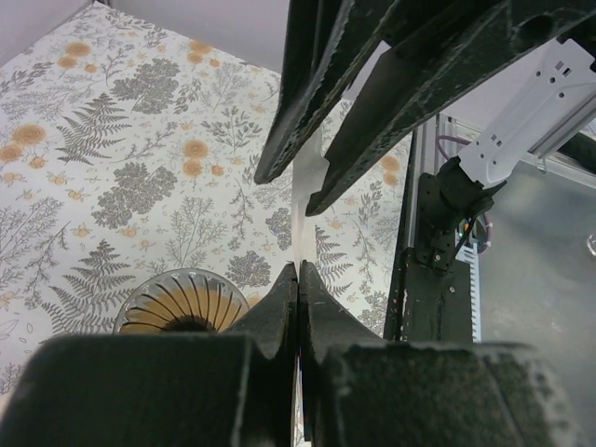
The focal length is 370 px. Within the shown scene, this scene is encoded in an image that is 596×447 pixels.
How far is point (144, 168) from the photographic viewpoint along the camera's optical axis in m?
0.557

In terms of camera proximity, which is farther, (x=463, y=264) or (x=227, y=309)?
(x=463, y=264)

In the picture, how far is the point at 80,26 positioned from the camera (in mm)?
685

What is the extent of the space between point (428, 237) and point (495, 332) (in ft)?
0.579

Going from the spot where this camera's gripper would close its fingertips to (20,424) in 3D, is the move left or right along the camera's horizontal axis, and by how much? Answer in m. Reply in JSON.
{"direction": "left", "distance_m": 0.021}

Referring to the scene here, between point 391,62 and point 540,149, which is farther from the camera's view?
point 540,149

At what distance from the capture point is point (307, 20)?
0.402 ft

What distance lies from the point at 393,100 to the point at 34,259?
0.502 metres

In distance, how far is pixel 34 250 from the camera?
45.3cm

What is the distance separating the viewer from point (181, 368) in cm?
3.2

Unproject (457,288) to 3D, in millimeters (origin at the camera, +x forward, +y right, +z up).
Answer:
(576, 244, -101)

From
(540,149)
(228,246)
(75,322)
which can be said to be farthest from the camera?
(540,149)

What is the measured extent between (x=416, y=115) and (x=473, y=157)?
44.4 cm

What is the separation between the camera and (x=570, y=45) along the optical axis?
1.158ft

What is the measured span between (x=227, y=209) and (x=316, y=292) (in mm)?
465

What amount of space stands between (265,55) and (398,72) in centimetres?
75.2

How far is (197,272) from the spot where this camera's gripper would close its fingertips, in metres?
0.202

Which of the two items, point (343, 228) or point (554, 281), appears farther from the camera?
point (554, 281)

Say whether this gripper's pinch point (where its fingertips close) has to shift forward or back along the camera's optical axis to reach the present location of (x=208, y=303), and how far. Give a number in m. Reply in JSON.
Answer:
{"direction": "forward", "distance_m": 0.191}

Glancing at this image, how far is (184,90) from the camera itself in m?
0.664

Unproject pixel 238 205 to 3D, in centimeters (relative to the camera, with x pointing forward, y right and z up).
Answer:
(56.4, -10.0, 3.0)

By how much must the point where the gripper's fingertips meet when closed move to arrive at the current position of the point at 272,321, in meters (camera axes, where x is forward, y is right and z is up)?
(-0.063, -0.005, -0.003)

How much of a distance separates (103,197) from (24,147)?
0.470ft

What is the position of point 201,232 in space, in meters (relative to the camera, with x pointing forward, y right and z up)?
(0.524, -0.146, -0.011)

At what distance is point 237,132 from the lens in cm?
64.2

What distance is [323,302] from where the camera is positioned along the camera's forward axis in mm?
100

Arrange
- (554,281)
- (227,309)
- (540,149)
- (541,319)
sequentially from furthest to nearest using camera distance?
(540,149) → (554,281) → (541,319) → (227,309)
